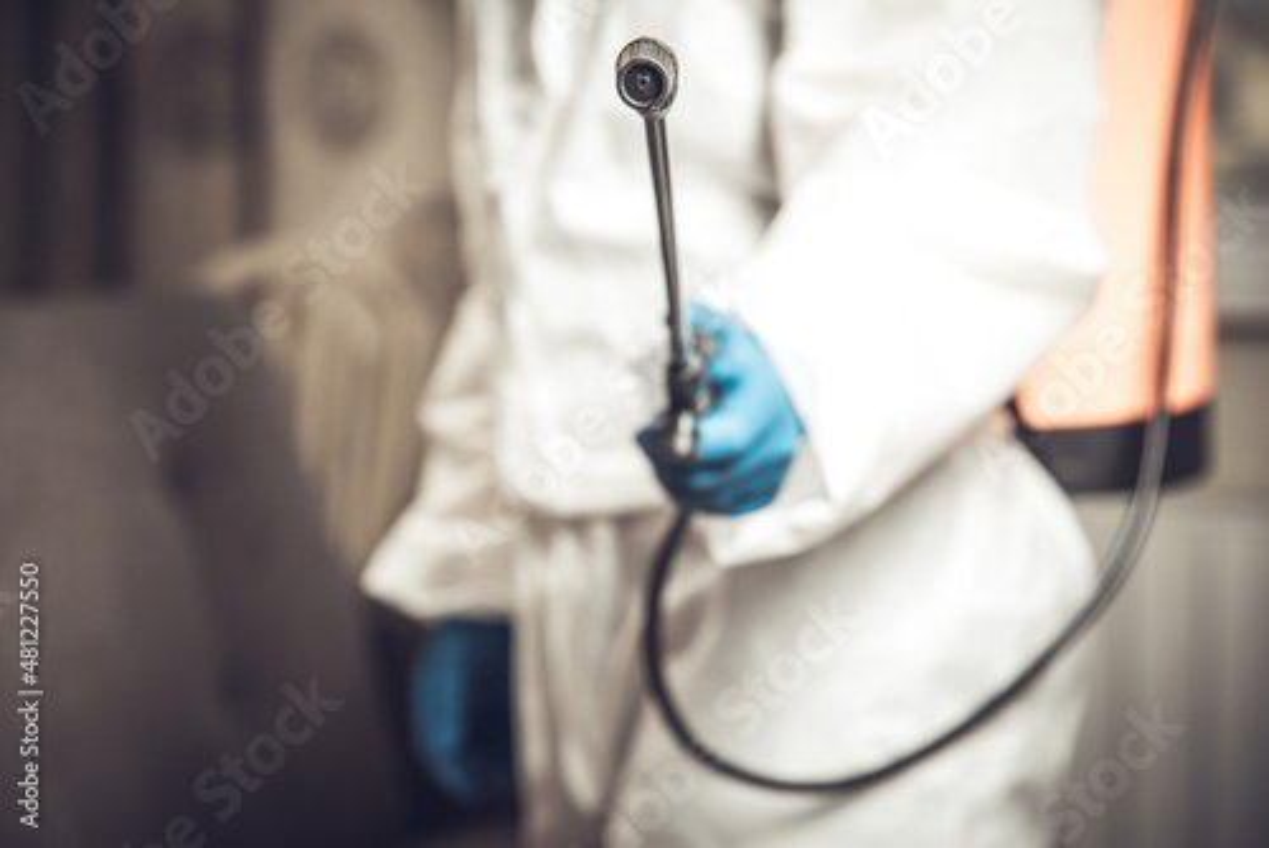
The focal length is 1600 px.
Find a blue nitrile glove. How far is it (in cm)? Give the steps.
Pixel: (734, 427)
Opposite edges: (724, 514), (744, 328)
Size in the image = √((744 − 724)² + (514 − 328)²) = 187 px
Real size ≈ 10.5 cm
Depth = focal length × real size / size in the image = 1600 × 10.5 / 187 = 89.8 cm
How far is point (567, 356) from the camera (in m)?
1.087
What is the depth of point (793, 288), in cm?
93.1
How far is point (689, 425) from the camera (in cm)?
86.3
